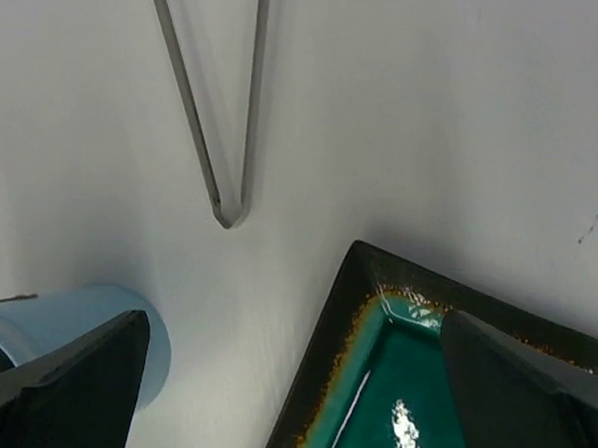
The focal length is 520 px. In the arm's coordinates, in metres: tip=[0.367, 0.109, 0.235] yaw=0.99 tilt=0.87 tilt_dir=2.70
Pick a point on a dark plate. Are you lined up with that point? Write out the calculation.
Dark plate: at (365, 444)
Where the gripper would land if it went straight down: (346, 282)
Error right in the picture ≈ 0.011 m
Error up in the picture ≈ -0.116 m
Picture right, in the arm's axes = (cos(yaw), sin(yaw)) = (cos(0.99), sin(0.99)) = (0.549, 0.836)
Picture up, in the arm's axes = (-sin(yaw), cos(yaw)) = (-0.836, 0.549)
Move = error right × picture right + error up × picture up = 0.011 × (0.549, 0.836) + (-0.116) × (-0.836, 0.549) = (0.103, -0.054) m
Goal = tip + move = (0.367, 0.109) + (0.103, -0.054) = (0.470, 0.055) m
Length of the move = √(0.103² + (-0.054)²) = 0.116 m
Lined up (within 0.02 m)? 0.116 ≥ 0.02, so no
